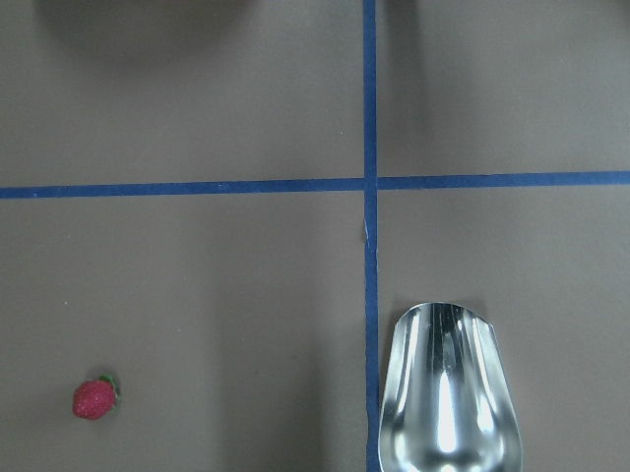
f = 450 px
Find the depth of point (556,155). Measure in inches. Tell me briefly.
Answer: Its depth is about 13.7in.
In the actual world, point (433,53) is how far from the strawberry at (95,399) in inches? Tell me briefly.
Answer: roughly 15.0in
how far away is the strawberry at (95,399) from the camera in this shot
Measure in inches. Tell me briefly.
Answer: Close to 14.1in.
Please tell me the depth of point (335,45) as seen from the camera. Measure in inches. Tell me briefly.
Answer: I'd estimate 14.5in.
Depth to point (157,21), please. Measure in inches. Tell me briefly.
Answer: Maybe 15.1in.
